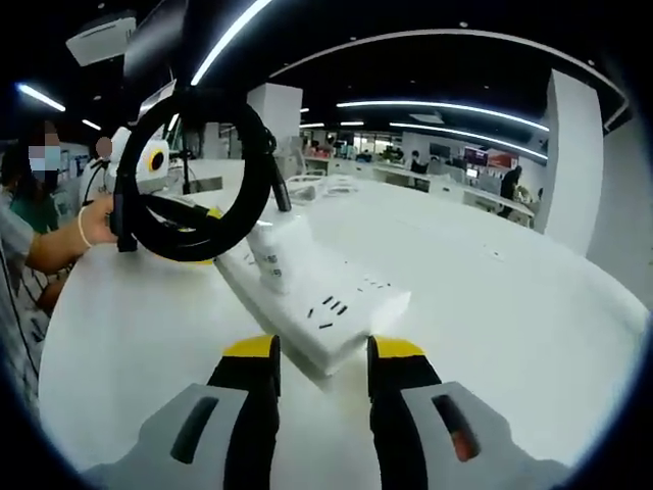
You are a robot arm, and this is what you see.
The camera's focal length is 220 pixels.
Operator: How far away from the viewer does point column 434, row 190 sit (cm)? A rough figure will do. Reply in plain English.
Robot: The distance from the camera to point column 434, row 190 is 206 cm.
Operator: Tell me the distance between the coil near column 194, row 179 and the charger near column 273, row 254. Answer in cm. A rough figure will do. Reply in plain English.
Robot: The distance from the coil near column 194, row 179 to the charger near column 273, row 254 is 213 cm.
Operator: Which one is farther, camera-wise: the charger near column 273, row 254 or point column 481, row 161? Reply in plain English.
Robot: Comparing how far the charger near column 273, row 254 and point column 481, row 161 are from the camera, the farther is point column 481, row 161.
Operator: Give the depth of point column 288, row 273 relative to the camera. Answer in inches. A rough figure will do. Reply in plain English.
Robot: The range from the camera to point column 288, row 273 is 5 in.
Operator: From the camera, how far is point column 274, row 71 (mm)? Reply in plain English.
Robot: The z-distance from the camera to point column 274, row 71 is 3415 mm.
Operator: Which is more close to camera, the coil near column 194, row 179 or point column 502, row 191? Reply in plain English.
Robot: The coil near column 194, row 179 and point column 502, row 191 differ in depth, and the closer of them is the coil near column 194, row 179.
